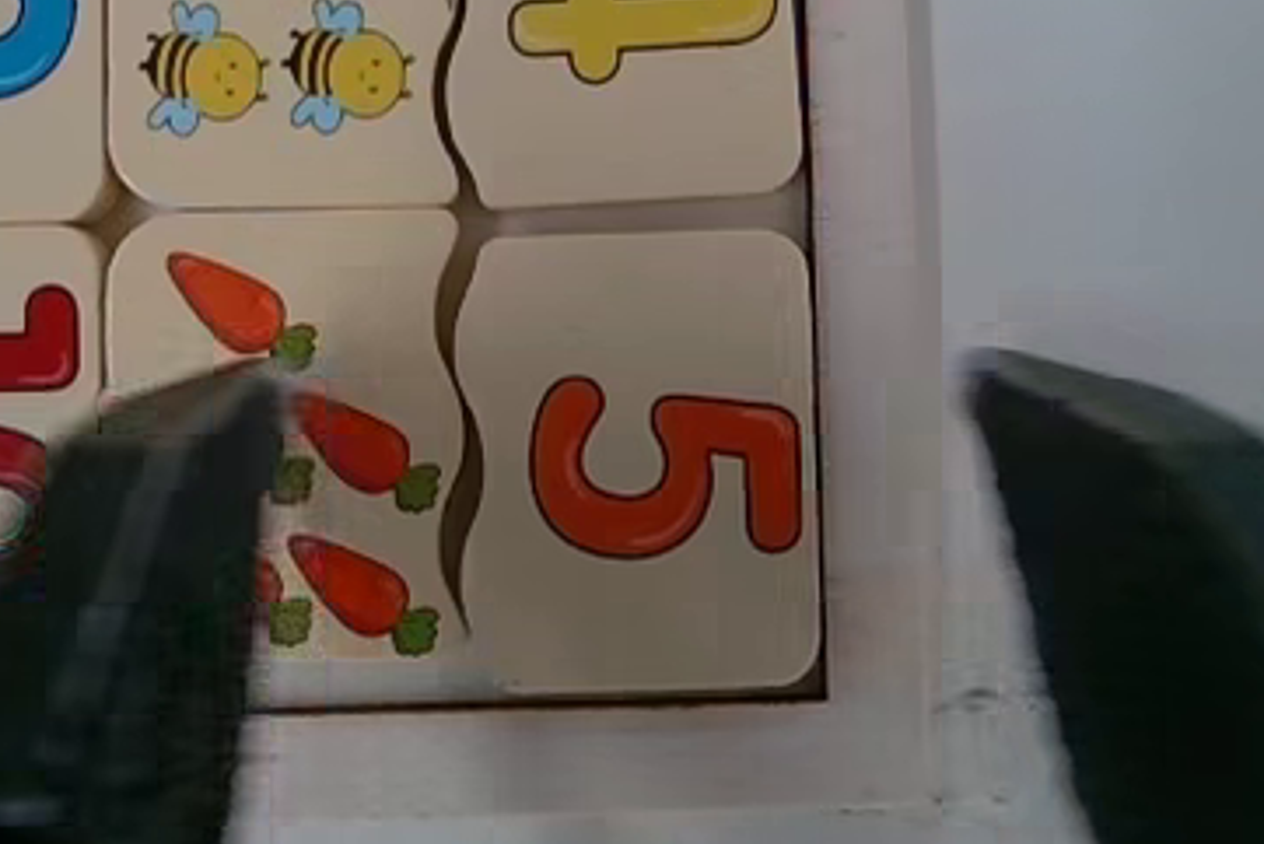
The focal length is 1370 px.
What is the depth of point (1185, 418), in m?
0.087
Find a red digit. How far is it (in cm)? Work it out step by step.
Location: (607, 523)
Edge pixels: (665, 400), (665, 551)
Size in the image = 551 - 400 = 151 px
Physical size ~ 1.2 cm
Depth = focal length * physical size / size in the image = 1370 * 1.2 / 151 = 10.9 cm
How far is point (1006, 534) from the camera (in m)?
0.104
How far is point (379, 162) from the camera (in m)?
0.110
